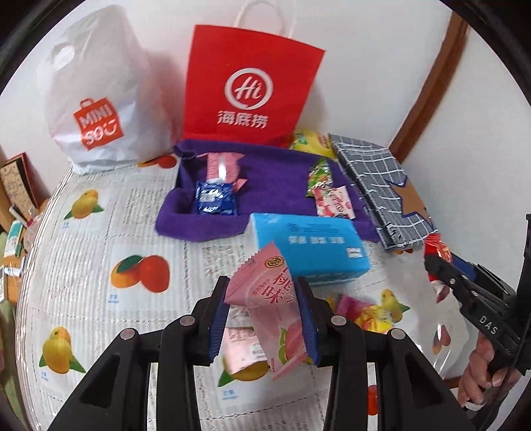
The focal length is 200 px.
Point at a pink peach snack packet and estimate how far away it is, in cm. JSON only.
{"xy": [261, 286], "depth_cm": 10.4}
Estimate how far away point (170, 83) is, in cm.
32.2
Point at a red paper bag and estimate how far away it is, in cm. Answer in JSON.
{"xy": [249, 81], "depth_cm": 28.9}
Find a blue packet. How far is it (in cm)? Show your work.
Pixel: (212, 198)
Edges: (195, 197), (234, 198)
Span in pixels = √((234 - 195)² + (198 - 197)²) = 39 px
True span ≈ 5.9 cm
Distance = focal length · true span / span in pixels = 200 · 5.9 / 39 = 30.3 cm
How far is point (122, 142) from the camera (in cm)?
27.2
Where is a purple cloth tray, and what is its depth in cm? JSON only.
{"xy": [275, 174], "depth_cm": 40.0}
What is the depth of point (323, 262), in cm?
22.8
